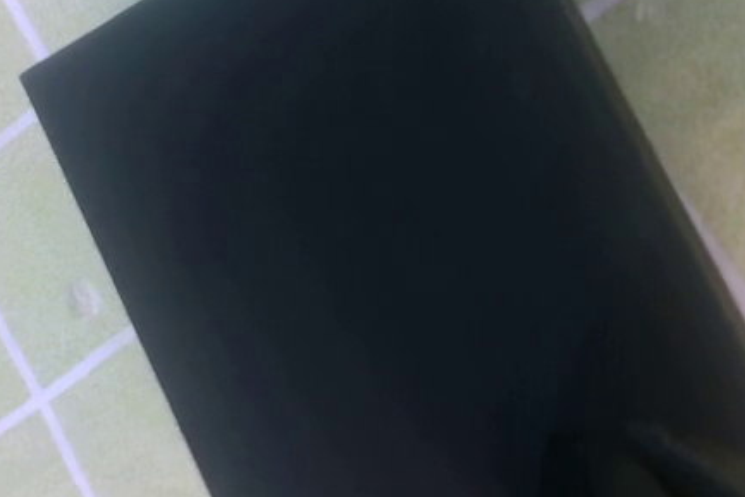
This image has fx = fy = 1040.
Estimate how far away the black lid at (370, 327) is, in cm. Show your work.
Actual size ≈ 7.1 cm
Opposite edges: (180, 423), (665, 181)
Apparent size = √((665 − 180)² + (423 − 181)²) = 542 px
Distance from the camera = focal length × actual size / apparent size = 1040 × 7.1 / 542 = 13.6 cm
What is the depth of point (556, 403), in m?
0.128
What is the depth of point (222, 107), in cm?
14.7
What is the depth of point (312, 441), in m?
0.143
